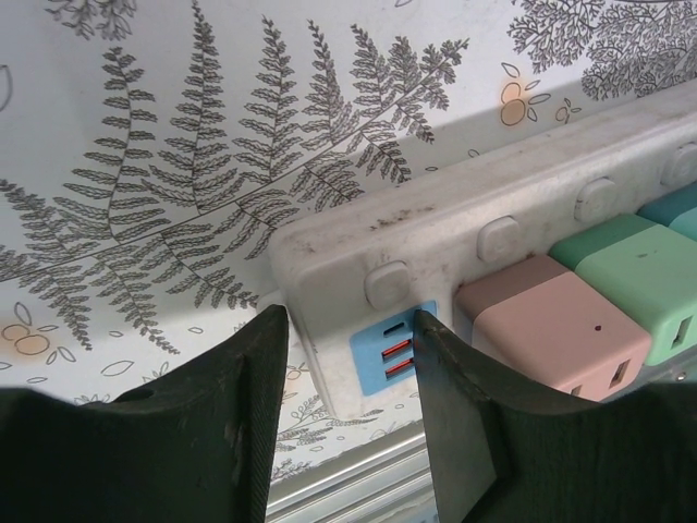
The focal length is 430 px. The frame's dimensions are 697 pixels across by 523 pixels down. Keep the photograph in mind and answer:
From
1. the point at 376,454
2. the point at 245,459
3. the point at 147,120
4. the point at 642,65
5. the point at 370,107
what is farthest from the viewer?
the point at 376,454

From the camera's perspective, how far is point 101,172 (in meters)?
0.117

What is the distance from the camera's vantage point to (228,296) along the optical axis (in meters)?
0.152

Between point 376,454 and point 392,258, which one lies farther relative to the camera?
point 376,454

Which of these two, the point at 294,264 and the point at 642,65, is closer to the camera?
the point at 294,264

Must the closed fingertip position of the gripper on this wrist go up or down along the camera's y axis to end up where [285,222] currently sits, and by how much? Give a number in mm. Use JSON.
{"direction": "up", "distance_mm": 32}

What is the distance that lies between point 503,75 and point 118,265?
0.144 metres

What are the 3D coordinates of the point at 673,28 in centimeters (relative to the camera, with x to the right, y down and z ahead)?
(12.9, -9.2, 16.6)

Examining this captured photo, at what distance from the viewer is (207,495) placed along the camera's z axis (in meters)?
0.070

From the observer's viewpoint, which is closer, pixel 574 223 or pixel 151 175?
pixel 151 175

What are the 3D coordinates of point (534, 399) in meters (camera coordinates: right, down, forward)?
(0.031, 0.023, 0.070)

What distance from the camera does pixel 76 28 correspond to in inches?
3.92

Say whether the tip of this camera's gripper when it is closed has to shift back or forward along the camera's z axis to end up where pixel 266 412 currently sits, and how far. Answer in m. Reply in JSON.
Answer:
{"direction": "back", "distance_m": 0.038}

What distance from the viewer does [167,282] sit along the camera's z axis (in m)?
0.141

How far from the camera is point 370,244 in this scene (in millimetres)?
127

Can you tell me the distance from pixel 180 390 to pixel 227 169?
7.4 cm

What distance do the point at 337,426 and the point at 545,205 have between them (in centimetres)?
14.3

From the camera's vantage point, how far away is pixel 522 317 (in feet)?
0.432

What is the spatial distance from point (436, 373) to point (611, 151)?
0.105 m

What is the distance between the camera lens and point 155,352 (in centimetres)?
15.3

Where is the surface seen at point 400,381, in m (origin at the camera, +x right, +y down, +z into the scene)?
(0.021, 0.045, 0.162)

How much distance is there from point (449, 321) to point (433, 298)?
15mm

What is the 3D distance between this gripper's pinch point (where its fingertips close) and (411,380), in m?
0.040

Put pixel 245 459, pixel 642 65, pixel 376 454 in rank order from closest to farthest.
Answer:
1. pixel 245 459
2. pixel 642 65
3. pixel 376 454

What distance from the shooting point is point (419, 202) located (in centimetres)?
13.9

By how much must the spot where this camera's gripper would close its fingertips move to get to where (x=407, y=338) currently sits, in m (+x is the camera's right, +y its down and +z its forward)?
(0.021, 0.008, 0.002)
